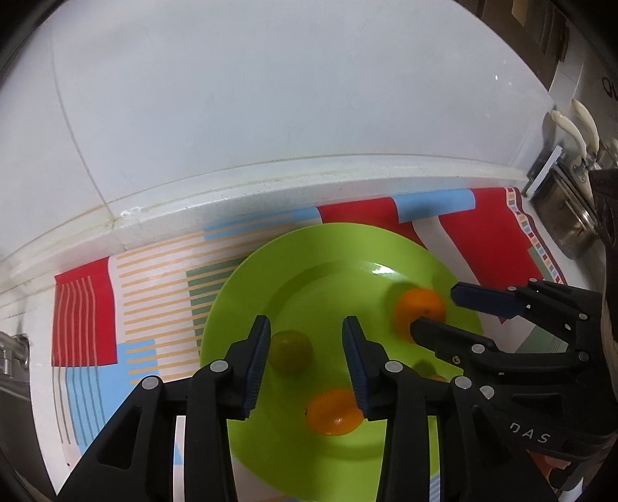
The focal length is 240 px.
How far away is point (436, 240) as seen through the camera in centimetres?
23.2

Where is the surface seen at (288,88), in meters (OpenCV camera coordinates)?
(-0.012, -0.120, 0.132)

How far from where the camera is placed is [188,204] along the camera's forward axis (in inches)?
6.78

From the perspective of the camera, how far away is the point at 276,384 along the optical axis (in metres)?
0.138

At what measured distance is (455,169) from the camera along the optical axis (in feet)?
0.810

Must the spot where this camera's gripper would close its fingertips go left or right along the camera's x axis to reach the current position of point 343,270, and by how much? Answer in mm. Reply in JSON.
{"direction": "right", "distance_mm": 30}

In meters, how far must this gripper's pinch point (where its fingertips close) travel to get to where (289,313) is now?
0.039

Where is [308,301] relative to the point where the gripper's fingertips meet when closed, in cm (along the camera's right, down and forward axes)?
(0.2, -0.5, 4.4)

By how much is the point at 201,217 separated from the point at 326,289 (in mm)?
118

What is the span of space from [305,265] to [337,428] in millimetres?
118

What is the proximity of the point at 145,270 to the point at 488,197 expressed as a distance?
451 millimetres

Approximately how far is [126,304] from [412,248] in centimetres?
25.4

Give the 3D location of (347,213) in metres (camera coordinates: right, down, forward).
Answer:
(0.039, -0.046, 0.218)

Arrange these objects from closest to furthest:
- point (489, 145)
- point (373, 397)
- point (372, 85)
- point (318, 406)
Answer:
point (373, 397) < point (318, 406) < point (372, 85) < point (489, 145)

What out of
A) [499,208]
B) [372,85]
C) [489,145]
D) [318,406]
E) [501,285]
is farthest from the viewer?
[499,208]

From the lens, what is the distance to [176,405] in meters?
0.064

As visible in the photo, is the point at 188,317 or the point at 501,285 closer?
the point at 188,317

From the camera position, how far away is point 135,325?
5.93 inches

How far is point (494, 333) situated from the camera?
176 mm

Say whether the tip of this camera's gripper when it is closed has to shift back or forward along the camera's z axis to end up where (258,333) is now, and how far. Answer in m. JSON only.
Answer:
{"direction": "back", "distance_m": 0.024}

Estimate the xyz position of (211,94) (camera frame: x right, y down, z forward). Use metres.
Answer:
(-0.062, -0.109, 0.116)

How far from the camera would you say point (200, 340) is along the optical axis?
0.509 ft

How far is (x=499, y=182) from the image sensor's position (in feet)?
0.946

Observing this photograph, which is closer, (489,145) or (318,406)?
(318,406)

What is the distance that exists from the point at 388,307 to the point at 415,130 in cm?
17.3

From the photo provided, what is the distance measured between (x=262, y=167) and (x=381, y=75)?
0.410ft

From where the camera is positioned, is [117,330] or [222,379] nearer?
[222,379]
